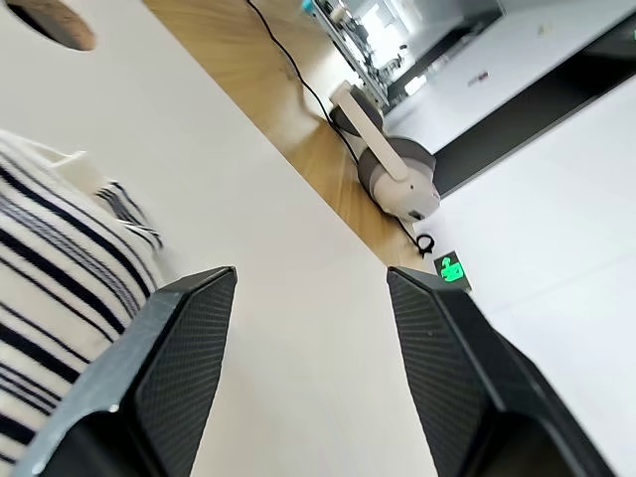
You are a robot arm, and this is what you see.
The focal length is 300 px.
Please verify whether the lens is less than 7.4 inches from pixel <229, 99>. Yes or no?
No.
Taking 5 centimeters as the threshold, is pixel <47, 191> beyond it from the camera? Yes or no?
Yes.
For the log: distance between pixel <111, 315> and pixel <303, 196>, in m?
0.225 meters.
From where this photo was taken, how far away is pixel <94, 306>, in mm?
113 millimeters.
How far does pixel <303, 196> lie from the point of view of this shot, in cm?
31.4 centimeters.
